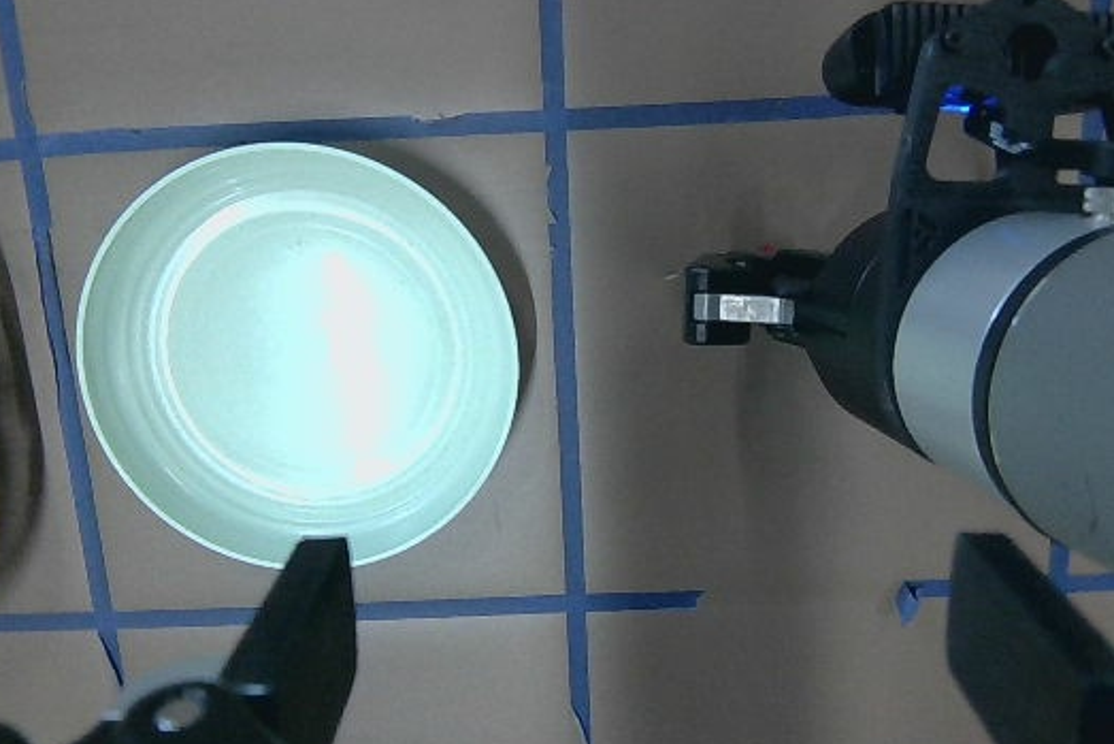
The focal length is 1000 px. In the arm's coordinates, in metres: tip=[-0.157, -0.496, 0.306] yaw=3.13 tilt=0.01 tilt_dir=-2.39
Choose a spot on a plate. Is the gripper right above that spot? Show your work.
Plate: at (297, 340)
Going straight down, the gripper lands at: (611, 277)
Gap right in the image ≈ -0.146 m
Gap up in the image ≈ -0.026 m
Image right, in the arm's axes = (cos(yaw), sin(yaw)) = (cos(3.13), sin(3.13)) = (-1.000, 0.012)
Image up, in the arm's axes = (-sin(yaw), cos(yaw)) = (-0.012, -1.000)
Move = gap right * image right + gap up * image up = -0.146 * (-1.000, 0.012) + (-0.026) * (-0.012, -1.000) = (0.146, 0.024) m
New position = tip + move = (-0.157, -0.496) + (0.146, 0.024) = (-0.011, -0.472) m
Length of the move = sqrt(0.146^2 + 0.024^2) = 0.148 m
Lined up (within 0.02 m)? 0.148 >= 0.02, so no
